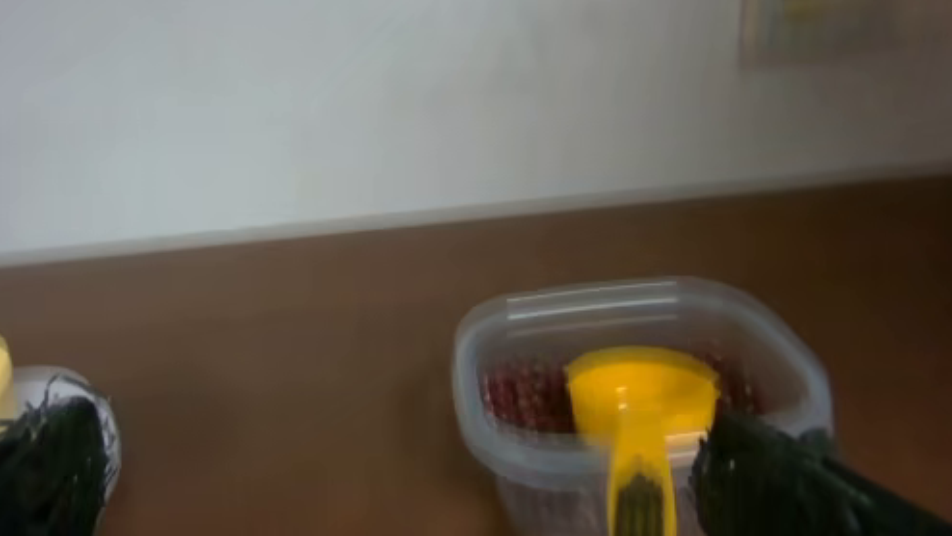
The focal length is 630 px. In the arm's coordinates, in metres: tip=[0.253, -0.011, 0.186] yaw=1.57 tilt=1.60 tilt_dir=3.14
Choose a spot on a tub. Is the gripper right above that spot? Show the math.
Tub: pixel (530, 342)
Spot straight below the gripper: below the picture
Gap right in the picture ≈ 0.050 m
Gap up in the picture ≈ 0.217 m
Picture right, in the arm's axes = (cos(yaw), sin(yaw)) = (cos(1.57), sin(1.57)) = (0.001, 1.000)
Picture up, in the arm's axes = (-sin(yaw), cos(yaw)) = (-1.000, 0.001)
Move = gap right × picture right + gap up × picture up = 0.050 × (0.001, 1.000) + 0.217 × (-1.000, 0.001) = (-0.217, 0.050) m
New position = tip + move = (0.253, -0.011) + (-0.217, 0.050) = (0.036, 0.039) m
Distance to move = √((-0.217)² + 0.050²) = 0.223 m
Lined up (within 0.02 m)? 0.223 ≥ 0.02, so no
